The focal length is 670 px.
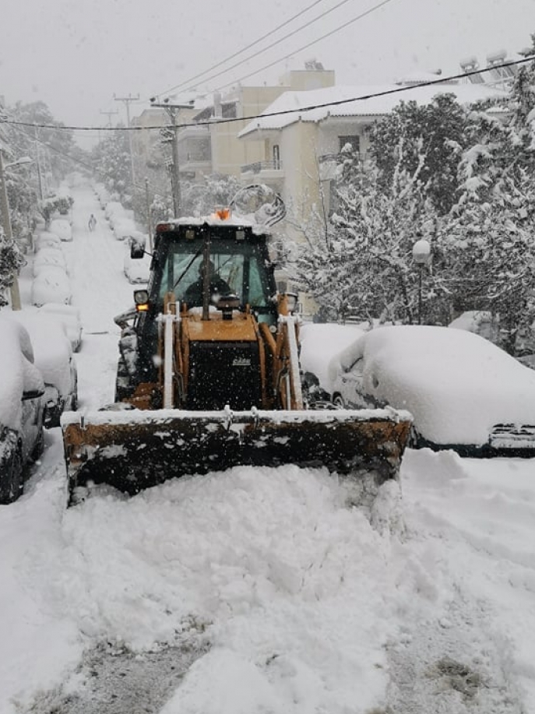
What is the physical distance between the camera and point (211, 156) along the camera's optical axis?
48540 mm

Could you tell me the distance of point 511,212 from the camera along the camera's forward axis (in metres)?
14.2

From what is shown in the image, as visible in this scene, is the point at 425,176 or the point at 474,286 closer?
the point at 474,286

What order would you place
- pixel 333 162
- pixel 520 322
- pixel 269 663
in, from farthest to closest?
pixel 333 162 > pixel 520 322 > pixel 269 663

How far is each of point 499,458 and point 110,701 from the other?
4.41m

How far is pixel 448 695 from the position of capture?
10.4 ft

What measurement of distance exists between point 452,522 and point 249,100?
42.8 m

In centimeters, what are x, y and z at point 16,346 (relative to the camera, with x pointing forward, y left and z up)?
(630, 238, 10)

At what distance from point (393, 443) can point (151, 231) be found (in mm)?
39860

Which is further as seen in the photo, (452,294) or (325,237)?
(325,237)

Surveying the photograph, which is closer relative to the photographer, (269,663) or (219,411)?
(269,663)

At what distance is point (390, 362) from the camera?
718 centimetres

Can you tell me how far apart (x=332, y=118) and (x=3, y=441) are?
82.7 ft

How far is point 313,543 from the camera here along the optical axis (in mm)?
4111

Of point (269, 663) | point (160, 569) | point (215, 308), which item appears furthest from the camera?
point (215, 308)

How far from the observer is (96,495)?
459 centimetres

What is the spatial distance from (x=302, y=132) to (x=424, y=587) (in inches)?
1077

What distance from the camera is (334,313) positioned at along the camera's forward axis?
62.3ft

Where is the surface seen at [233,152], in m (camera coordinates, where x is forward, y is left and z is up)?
(45.46, 2.35, 13.95)

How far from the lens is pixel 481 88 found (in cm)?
3171

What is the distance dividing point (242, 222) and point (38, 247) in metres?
38.6

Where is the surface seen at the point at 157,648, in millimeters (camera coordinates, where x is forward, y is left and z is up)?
(3506, 578, -1529)

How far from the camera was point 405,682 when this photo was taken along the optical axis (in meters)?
3.25
